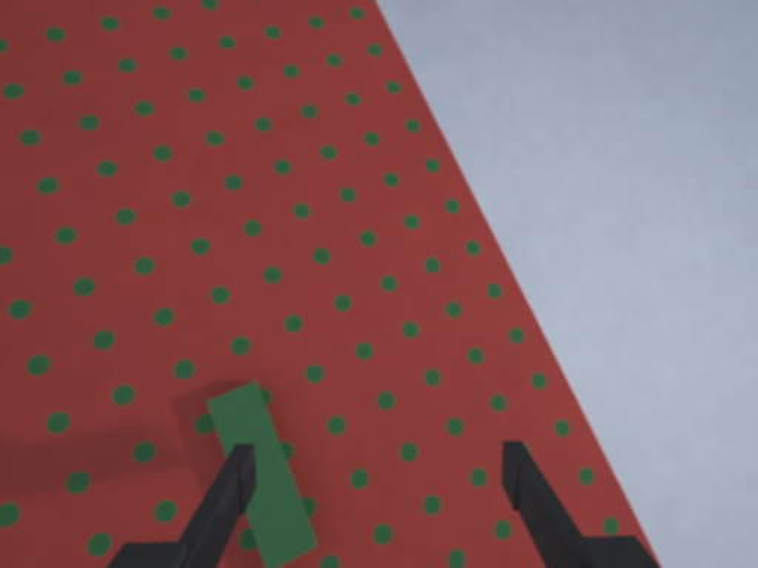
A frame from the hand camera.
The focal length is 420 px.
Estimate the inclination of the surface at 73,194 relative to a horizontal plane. ~0 deg
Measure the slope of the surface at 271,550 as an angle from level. ~0 deg
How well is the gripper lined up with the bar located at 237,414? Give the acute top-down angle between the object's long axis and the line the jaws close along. ~67 deg
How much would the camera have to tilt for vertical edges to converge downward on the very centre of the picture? ~17 deg
